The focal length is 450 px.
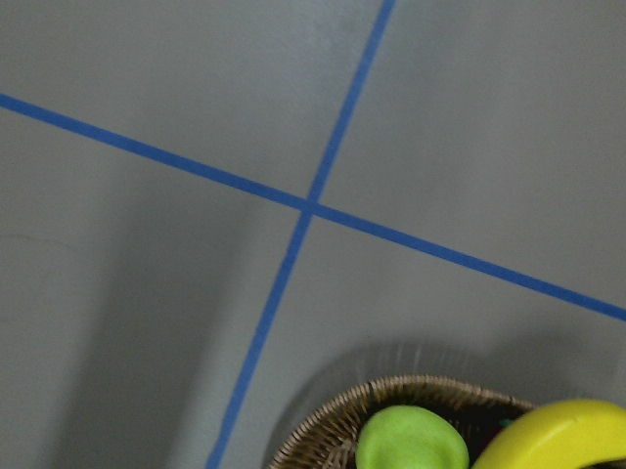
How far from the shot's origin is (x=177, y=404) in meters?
0.307

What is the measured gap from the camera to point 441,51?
35.0cm

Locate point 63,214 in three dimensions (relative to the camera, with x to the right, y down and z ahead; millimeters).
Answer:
(-173, -13, 312)

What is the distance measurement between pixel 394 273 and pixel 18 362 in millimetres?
265

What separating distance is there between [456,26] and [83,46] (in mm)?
280

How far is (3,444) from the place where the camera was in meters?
0.295

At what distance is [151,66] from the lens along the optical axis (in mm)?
328

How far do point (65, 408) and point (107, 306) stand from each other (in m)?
0.072

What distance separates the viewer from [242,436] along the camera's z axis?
0.308 meters

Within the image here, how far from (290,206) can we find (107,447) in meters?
0.204

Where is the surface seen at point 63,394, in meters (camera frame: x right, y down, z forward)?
(-0.168, 0.108, 0.302)

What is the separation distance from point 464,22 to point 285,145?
0.173 metres

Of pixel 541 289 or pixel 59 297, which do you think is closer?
pixel 59 297

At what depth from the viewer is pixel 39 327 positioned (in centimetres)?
30.4

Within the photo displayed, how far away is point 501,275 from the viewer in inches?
13.22

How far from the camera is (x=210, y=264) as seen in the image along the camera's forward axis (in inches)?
12.52

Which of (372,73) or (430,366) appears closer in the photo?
(430,366)

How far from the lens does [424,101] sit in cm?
34.5

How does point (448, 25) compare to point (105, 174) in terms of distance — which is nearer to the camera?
point (105, 174)

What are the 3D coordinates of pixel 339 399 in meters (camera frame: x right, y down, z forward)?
(0.017, 0.105, 0.284)

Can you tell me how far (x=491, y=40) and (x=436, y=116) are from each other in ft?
0.258
